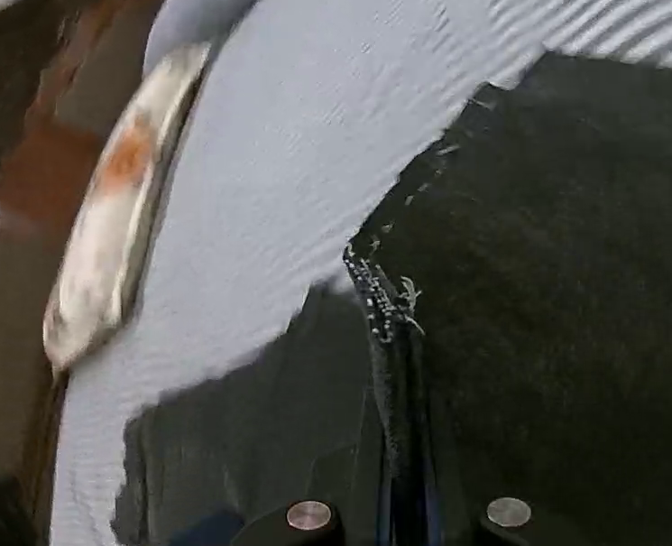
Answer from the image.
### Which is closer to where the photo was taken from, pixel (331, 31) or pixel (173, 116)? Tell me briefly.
Of pixel (173, 116) and pixel (331, 31), the one nearer the lens is pixel (331, 31).

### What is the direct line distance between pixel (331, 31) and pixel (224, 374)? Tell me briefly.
Taking depth into account, pixel (331, 31) and pixel (224, 374) are 39cm apart.

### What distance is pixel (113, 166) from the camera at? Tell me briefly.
Measured from the camera, pixel (113, 166) is 93cm away.

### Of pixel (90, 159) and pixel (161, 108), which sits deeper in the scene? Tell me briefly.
Of pixel (90, 159) and pixel (161, 108), the one farther from the camera is pixel (90, 159).

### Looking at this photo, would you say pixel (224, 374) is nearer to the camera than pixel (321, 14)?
yes

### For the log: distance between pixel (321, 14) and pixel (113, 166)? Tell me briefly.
The direct distance between pixel (321, 14) and pixel (113, 166) works out to 49cm.

